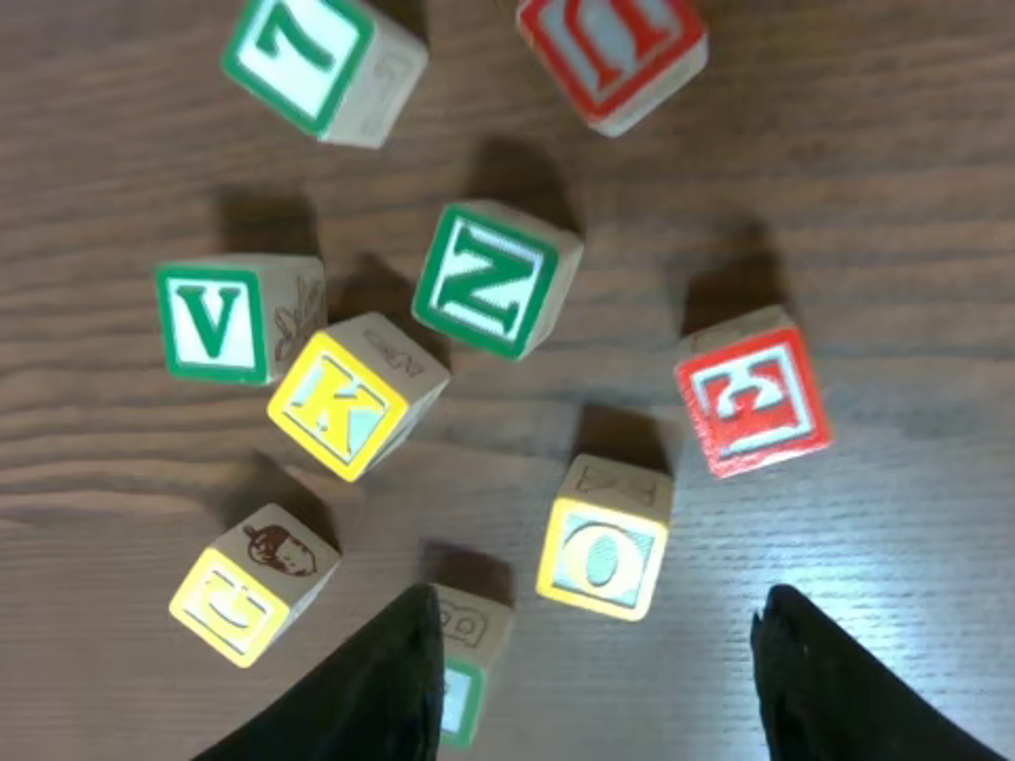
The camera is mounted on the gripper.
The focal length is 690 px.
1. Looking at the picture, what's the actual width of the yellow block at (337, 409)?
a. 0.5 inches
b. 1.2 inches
b
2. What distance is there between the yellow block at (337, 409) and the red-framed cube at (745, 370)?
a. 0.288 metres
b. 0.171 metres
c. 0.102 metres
c
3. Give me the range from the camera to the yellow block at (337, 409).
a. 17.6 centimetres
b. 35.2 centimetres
a
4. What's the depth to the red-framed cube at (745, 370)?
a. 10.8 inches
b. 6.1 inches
b
